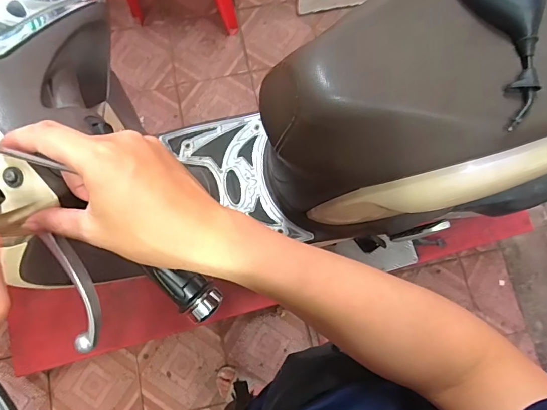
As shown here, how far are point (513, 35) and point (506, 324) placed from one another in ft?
3.72

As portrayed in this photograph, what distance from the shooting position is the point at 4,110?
0.916ft

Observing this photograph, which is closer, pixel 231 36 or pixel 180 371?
pixel 180 371

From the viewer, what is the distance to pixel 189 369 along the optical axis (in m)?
1.30

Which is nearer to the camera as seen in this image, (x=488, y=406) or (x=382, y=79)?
(x=488, y=406)

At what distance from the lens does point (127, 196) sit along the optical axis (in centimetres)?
23.2

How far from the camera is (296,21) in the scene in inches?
66.70

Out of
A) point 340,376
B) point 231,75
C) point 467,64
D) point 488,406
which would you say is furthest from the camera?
point 231,75

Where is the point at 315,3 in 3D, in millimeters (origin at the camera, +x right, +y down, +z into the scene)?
(179, -846, 1636)

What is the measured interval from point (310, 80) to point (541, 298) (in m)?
1.29

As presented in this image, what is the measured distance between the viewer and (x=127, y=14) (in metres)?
1.63

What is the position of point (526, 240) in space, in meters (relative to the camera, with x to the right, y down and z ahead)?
(0.924, 0.130, 1.361)

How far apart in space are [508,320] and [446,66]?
1.13m

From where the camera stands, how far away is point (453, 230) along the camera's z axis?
4.069 feet

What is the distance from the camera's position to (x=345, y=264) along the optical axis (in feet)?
0.94

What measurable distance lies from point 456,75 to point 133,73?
134.0cm

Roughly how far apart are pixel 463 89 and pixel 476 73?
0.090 ft

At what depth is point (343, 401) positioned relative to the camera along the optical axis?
14.91 inches

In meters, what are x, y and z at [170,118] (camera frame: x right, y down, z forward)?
(-0.393, -0.331, 1.512)

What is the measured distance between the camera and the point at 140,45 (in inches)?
63.01

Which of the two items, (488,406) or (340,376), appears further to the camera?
(340,376)

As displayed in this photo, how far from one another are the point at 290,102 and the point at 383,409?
434 mm

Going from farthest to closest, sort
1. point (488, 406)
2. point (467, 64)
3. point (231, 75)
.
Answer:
point (231, 75)
point (467, 64)
point (488, 406)
